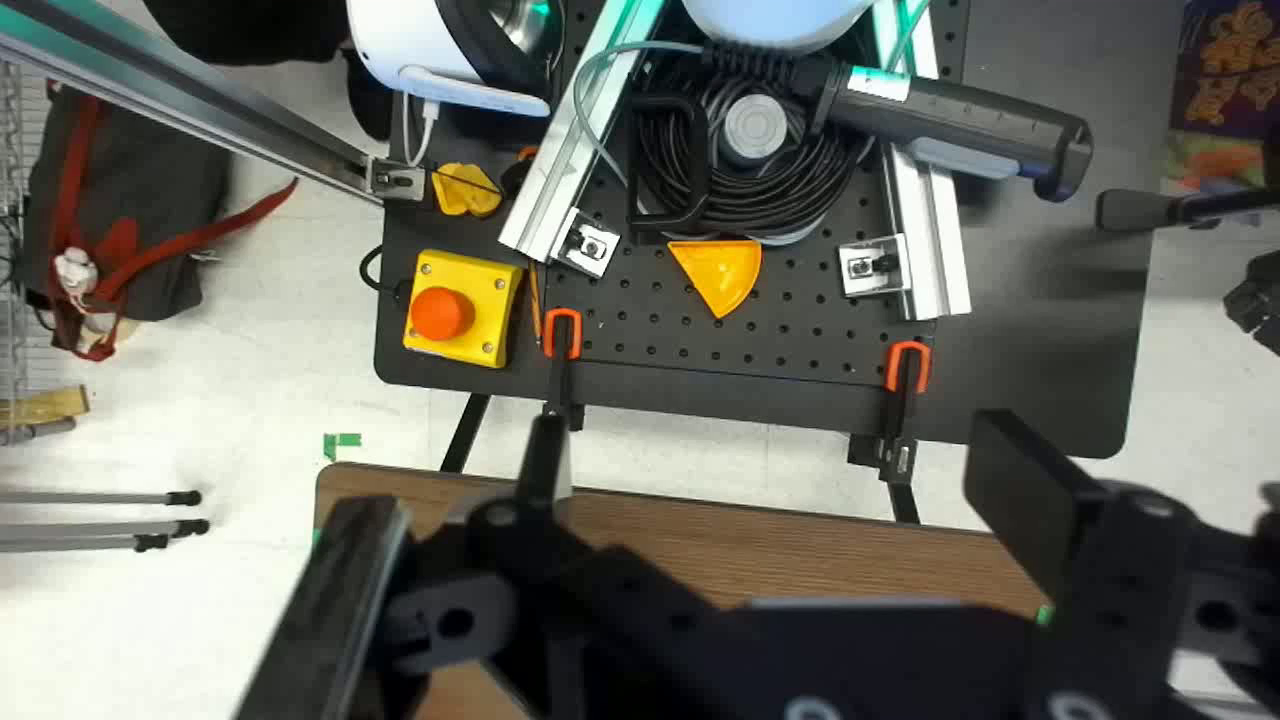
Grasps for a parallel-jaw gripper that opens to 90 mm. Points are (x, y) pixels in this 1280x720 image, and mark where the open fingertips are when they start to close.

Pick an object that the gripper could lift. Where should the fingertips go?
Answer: [[873, 409], [925, 415]]

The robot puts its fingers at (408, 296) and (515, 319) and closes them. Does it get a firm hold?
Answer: Yes

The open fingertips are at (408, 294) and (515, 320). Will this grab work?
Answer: Yes

